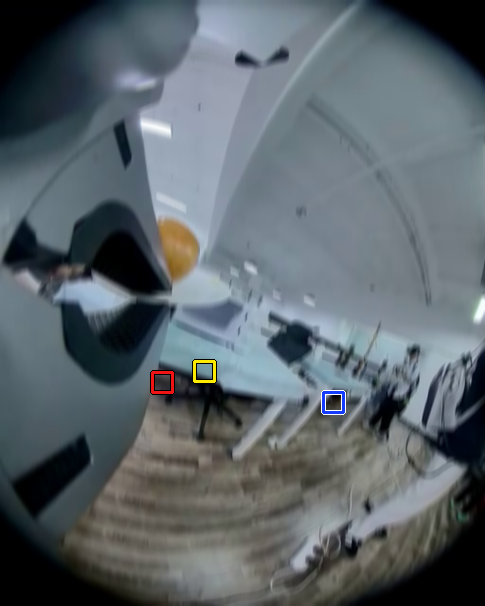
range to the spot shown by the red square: 1.142 m
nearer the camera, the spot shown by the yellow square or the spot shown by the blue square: The spot shown by the yellow square
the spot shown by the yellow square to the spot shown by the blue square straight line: 2.906 m
